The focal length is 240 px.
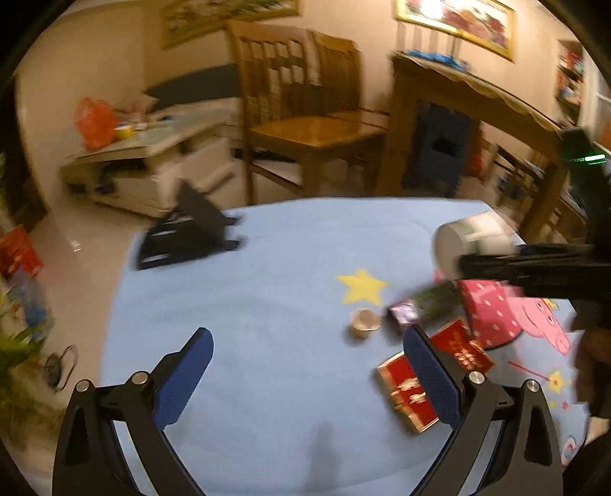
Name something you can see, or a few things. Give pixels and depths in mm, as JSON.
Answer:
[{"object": "black folding stand", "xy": [187, 233], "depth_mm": 259}, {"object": "dark green-and-purple wrapped packet", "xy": [424, 305], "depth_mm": 190}, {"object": "small round cap", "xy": [365, 324], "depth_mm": 183}]

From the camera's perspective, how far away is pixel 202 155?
109.3cm

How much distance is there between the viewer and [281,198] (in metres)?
1.197

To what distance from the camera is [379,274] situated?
0.782ft

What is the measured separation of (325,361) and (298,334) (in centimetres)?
3.3

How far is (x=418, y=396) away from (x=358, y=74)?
5.373 feet

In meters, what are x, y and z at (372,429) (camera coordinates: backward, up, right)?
(-0.134, -0.121, 0.048)

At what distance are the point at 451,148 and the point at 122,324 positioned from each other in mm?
1653

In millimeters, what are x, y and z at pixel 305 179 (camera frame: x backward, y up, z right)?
(-694, 260, -3)

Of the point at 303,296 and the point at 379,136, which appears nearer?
the point at 303,296

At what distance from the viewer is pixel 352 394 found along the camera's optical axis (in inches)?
6.09

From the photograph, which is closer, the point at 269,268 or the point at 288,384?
the point at 288,384

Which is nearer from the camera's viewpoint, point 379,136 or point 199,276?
point 199,276

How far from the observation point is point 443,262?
181mm

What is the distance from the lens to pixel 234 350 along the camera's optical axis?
178mm

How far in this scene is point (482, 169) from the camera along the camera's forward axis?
5.271 ft

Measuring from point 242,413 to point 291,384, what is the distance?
0.044 m

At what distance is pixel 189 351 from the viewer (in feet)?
0.275
